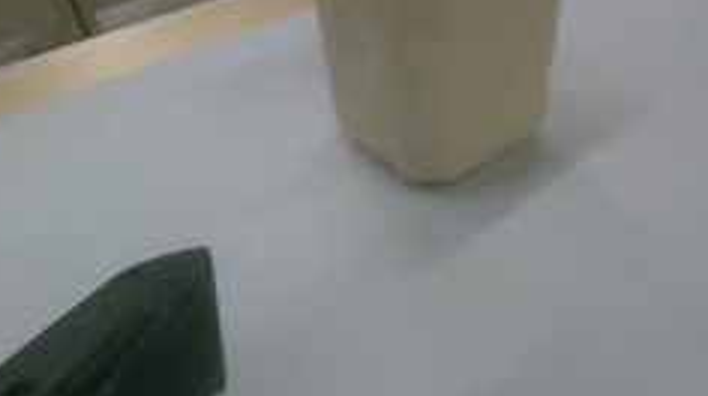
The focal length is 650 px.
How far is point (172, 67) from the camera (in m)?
0.363
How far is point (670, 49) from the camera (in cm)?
36.9
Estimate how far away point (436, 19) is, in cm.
22.5
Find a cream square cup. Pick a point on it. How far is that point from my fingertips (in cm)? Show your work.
Where the fingertips would meet: pixel (500, 277), depth ≈ 11.4 cm
Cream square cup: pixel (436, 7), depth ≈ 22.2 cm
Ahead = object depth - fingertip depth = 22.2 - 11.4 = 10.8 cm
Right of the fingertips ≈ -1.2 cm
Down from the fingertips ≈ -8.5 cm
Distance = sqrt(ahead^2 + right^2 + down^2) = sqrt(10.8^2 + (-1.2)^2 + (-8.5)^2) = 13.8 cm
